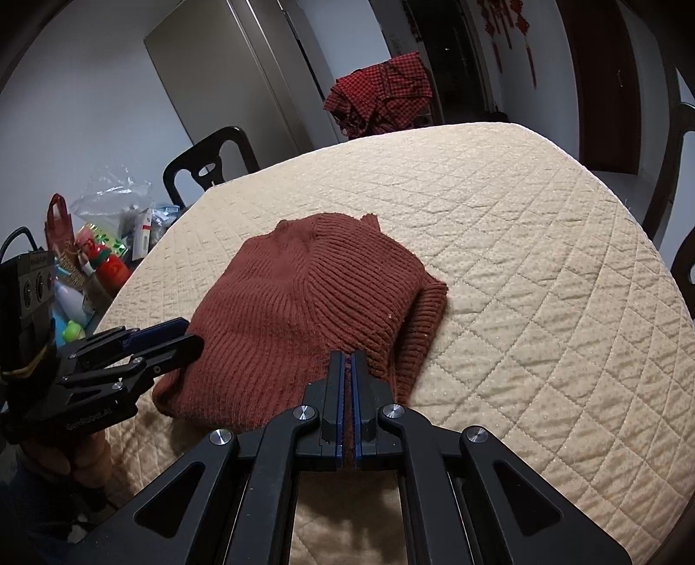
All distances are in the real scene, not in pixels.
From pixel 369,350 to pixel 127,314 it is 447 mm.
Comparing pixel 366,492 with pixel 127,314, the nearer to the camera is pixel 366,492.
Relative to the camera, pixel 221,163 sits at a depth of 833 mm.
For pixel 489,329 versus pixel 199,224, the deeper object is pixel 199,224.
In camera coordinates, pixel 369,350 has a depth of 126 mm.
